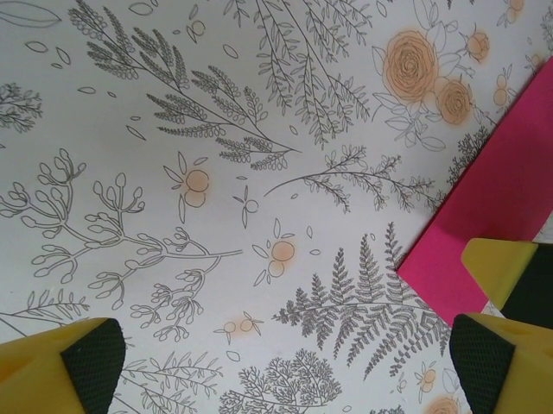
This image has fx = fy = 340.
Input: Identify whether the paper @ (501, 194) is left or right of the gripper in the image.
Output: right
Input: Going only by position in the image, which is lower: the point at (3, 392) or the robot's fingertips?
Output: the point at (3, 392)
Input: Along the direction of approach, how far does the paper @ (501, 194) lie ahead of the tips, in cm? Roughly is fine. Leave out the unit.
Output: 15
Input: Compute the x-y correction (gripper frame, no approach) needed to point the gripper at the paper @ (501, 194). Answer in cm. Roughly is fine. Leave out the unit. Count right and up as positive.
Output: (15, -2)
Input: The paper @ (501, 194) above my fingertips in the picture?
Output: yes
